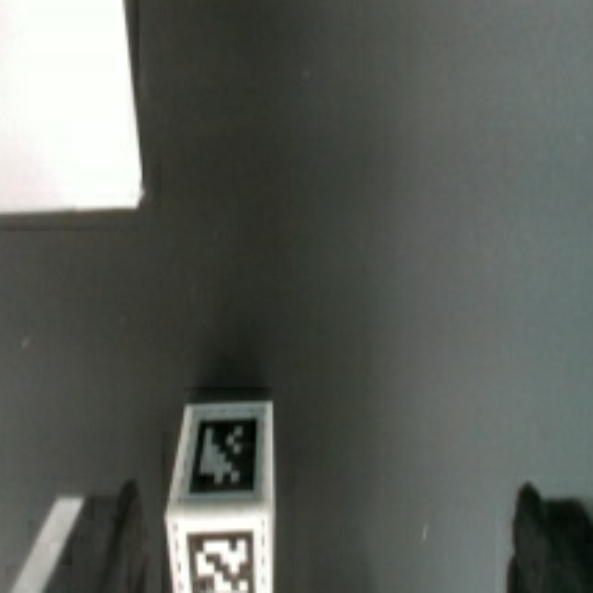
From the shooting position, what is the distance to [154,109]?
12.8cm

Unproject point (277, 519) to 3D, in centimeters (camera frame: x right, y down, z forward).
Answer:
(-0.8, 4.9, 17.3)

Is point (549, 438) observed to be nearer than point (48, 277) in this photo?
No

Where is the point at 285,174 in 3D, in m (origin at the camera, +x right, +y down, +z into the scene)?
(-0.003, -0.021, 0.135)

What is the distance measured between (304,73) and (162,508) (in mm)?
107

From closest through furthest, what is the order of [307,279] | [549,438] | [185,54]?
[185,54]
[307,279]
[549,438]

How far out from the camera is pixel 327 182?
0.445 ft

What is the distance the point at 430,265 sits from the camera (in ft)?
0.47

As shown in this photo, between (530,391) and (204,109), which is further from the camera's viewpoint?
(530,391)

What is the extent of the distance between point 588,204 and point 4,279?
7.37 inches

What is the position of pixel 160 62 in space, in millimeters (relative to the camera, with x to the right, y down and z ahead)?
(-39, -37, 125)

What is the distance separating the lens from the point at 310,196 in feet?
0.45

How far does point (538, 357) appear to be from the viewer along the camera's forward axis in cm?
15.5

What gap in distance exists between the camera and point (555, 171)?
0.448ft

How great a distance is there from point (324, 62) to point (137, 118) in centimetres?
5.5

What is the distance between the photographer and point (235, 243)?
0.14m

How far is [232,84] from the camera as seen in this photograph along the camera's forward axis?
5.00 inches

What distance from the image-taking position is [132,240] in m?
0.14

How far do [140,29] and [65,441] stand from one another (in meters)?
0.09

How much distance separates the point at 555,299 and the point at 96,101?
5.91 inches

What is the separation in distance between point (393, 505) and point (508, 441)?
45mm

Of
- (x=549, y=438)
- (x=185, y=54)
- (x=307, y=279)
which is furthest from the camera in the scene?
(x=549, y=438)

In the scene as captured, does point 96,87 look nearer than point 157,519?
Yes
